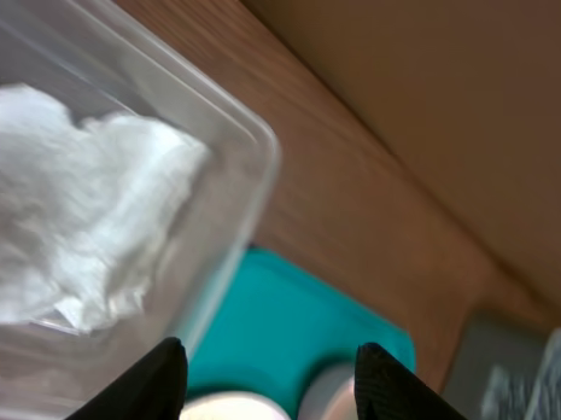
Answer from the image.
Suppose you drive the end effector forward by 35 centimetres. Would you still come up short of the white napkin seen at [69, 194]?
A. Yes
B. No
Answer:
B.
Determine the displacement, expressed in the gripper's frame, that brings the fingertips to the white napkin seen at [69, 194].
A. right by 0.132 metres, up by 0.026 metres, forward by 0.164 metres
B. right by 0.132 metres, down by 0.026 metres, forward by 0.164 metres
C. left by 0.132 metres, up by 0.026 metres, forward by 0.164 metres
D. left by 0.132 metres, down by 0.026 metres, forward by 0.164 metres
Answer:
D.
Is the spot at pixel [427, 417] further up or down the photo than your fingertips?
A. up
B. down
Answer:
B.
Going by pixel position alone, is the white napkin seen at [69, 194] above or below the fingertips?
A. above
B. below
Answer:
A.
